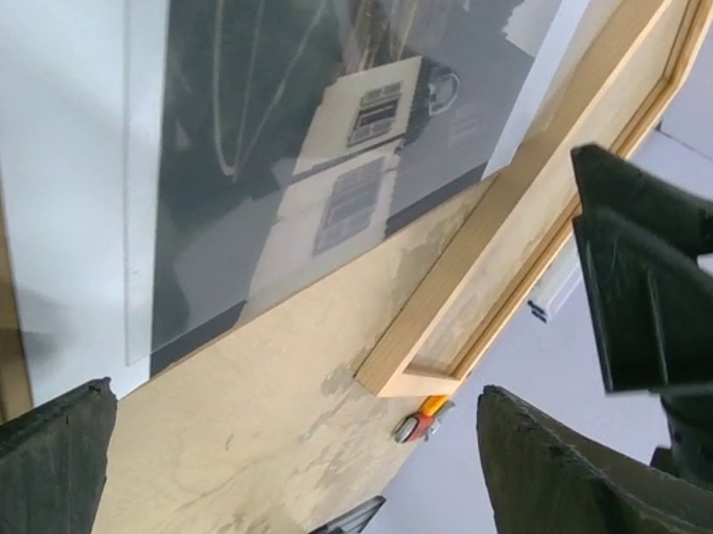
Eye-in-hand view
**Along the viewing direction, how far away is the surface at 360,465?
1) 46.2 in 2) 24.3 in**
2

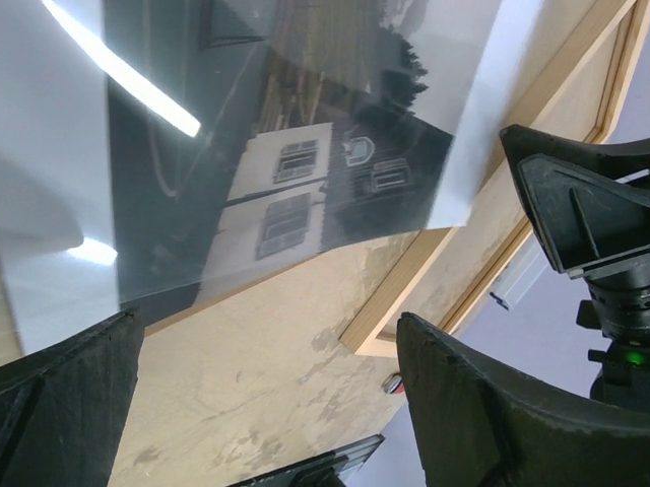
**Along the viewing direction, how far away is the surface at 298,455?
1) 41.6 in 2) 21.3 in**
2

